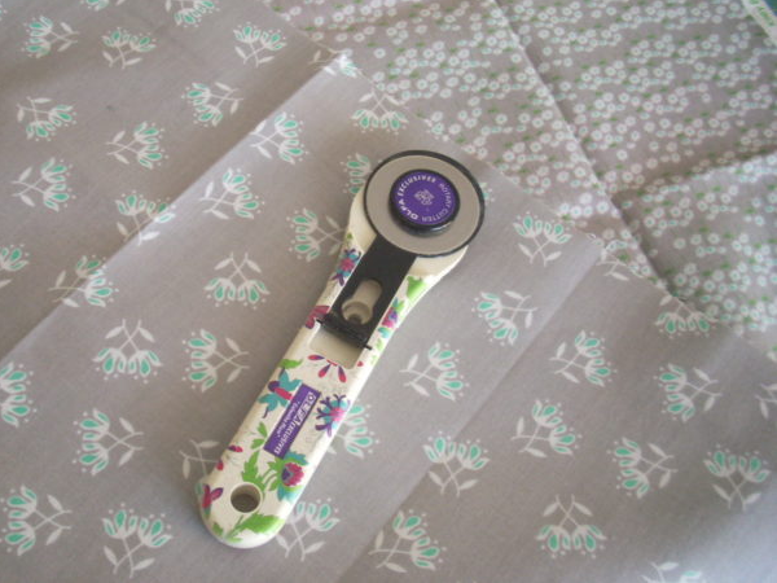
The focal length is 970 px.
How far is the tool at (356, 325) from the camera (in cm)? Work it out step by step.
Edges: (452, 160), (207, 529)
Actual span parallel to the image plane: about 16.4 cm
Span in the image = sqrt((452 - 207)^2 + (529 - 160)^2) = 443 px
Depth = focal length * actual span / span in the image = 970 * 16.4 / 443 = 35.9 cm
